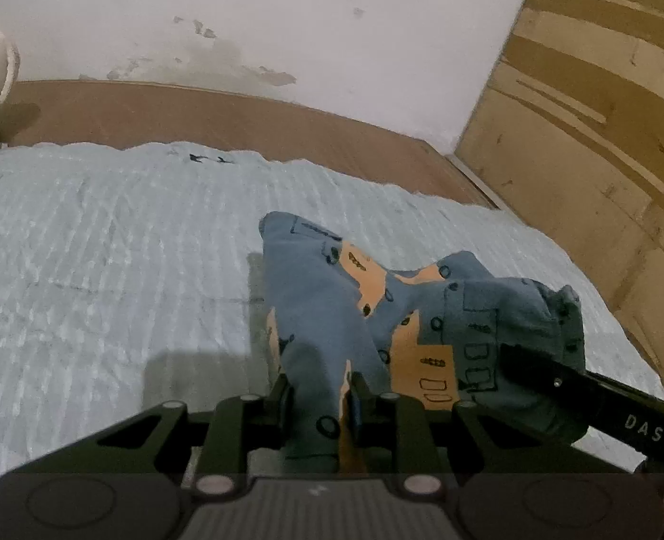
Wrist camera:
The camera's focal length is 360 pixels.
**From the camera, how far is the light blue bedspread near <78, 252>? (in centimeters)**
27.9 centimeters

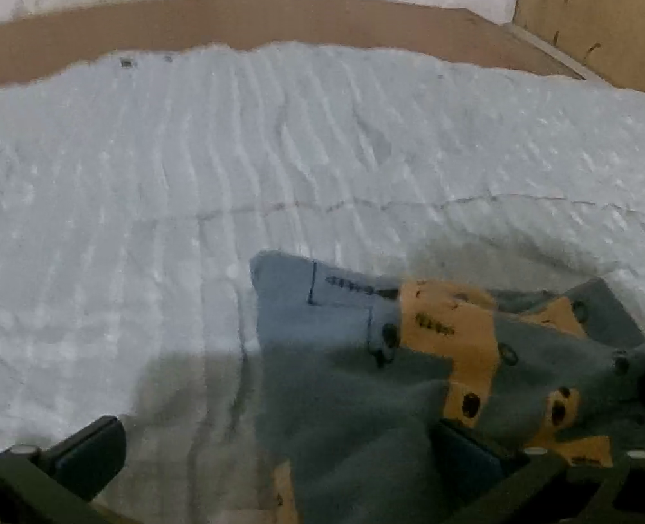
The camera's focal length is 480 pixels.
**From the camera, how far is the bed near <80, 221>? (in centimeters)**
24.7 centimeters

